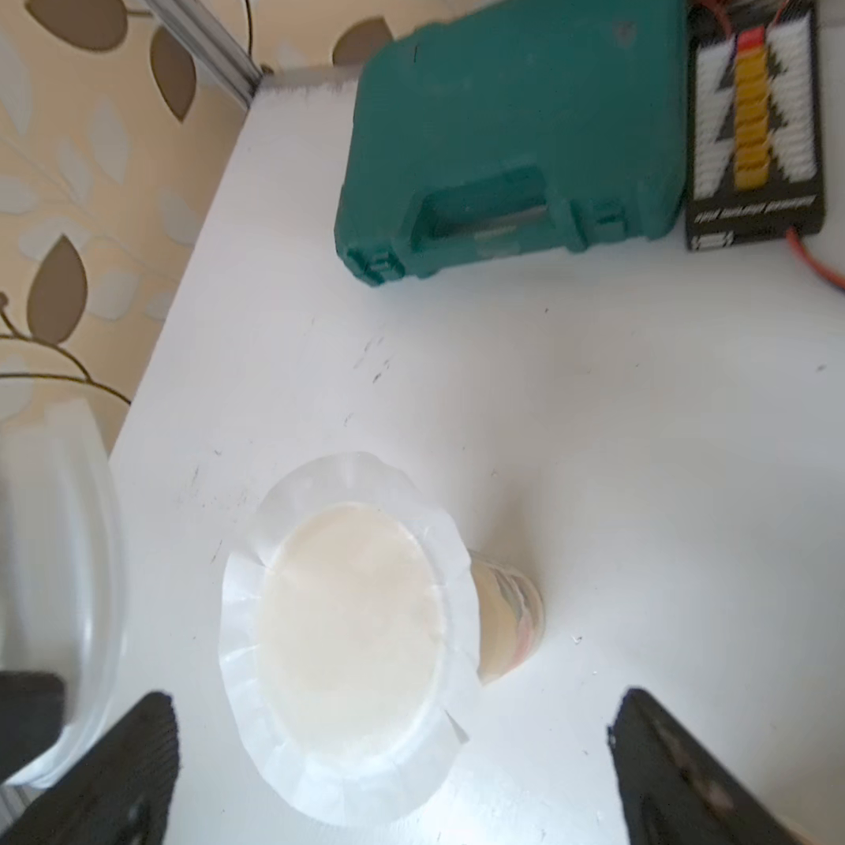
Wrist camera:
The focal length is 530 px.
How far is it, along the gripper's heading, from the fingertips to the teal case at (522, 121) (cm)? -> 33.8
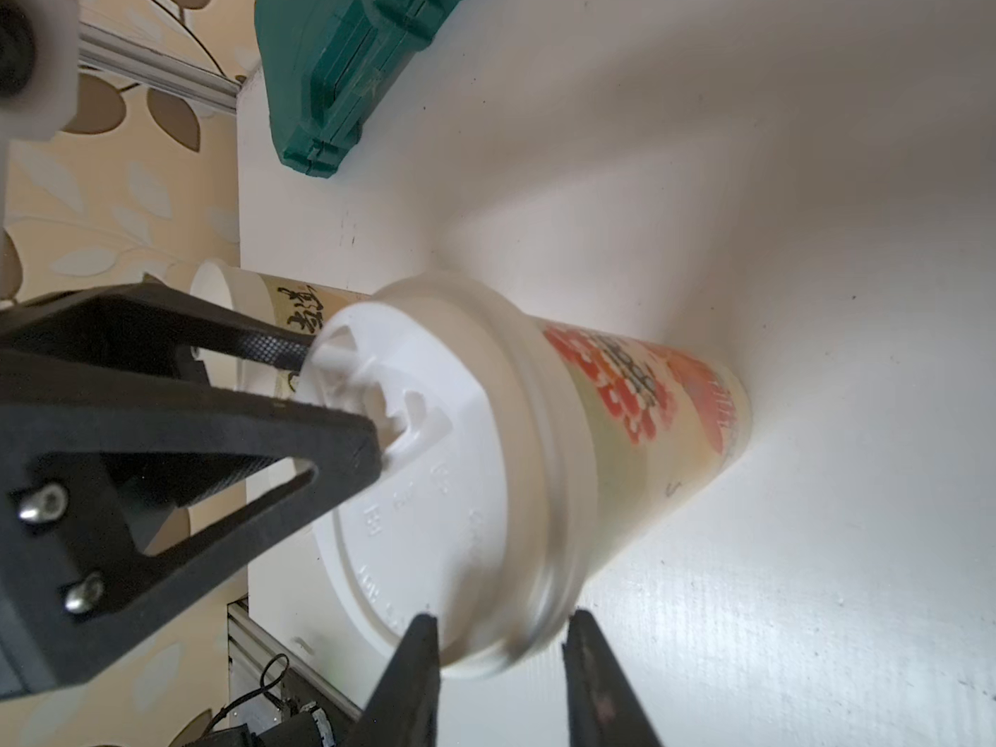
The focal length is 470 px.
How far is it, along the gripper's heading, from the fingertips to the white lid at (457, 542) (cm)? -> 1.4
